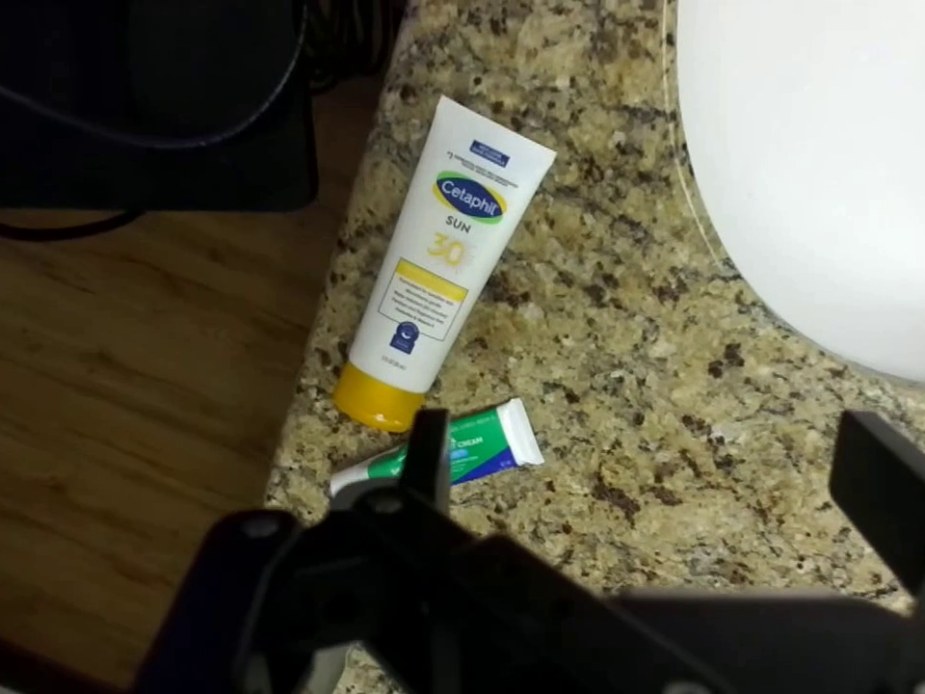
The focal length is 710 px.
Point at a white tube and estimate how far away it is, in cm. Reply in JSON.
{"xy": [446, 251], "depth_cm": 34.2}
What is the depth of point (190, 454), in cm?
151.8
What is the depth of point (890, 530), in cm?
13.7
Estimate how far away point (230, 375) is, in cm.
143.3
